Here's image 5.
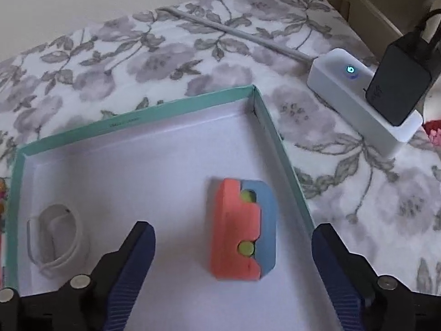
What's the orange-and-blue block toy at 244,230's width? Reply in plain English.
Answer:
About 44 mm across.
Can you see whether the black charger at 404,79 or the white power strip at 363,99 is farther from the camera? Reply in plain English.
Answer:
The white power strip is the farther one.
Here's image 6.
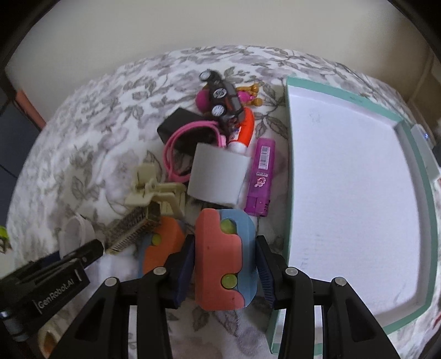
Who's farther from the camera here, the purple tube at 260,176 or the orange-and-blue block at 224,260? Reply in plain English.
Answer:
It's the purple tube.
